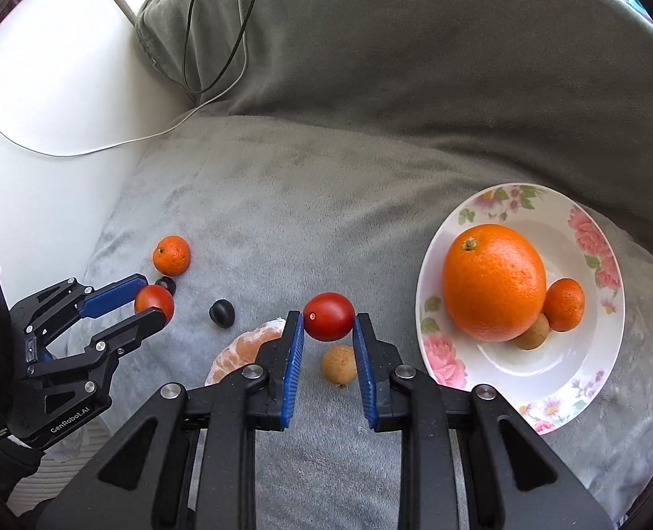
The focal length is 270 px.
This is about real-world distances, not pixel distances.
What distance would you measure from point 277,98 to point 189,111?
179mm

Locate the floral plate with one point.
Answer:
(586,370)

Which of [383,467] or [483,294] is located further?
[383,467]

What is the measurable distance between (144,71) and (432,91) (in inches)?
15.88

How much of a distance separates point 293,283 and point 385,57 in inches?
8.16

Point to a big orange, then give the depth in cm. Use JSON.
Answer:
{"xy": [494, 282], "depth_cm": 11.2}

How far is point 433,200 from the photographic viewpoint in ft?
0.661

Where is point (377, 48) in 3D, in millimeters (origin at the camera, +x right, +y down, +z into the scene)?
(43, -178, 166)

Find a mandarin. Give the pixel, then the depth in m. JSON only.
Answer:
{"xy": [171, 255], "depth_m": 0.226}

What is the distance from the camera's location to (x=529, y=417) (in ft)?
0.381

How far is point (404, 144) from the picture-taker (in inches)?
8.88

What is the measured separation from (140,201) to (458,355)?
402 millimetres

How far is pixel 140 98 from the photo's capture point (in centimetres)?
28.1

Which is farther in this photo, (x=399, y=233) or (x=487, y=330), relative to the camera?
(x=399, y=233)

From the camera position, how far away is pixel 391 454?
0.504 ft

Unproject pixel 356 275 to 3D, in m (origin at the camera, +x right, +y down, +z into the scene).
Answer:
(0.022, 0.008, 0.201)

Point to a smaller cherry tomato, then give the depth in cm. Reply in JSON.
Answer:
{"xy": [329, 316], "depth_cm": 12.1}

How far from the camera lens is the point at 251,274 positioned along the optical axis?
22.4cm

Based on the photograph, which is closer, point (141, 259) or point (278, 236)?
point (278, 236)

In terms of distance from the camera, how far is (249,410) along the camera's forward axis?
6.9cm

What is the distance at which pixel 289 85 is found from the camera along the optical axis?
246 mm

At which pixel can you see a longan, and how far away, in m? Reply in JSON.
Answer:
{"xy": [339, 364], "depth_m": 0.161}
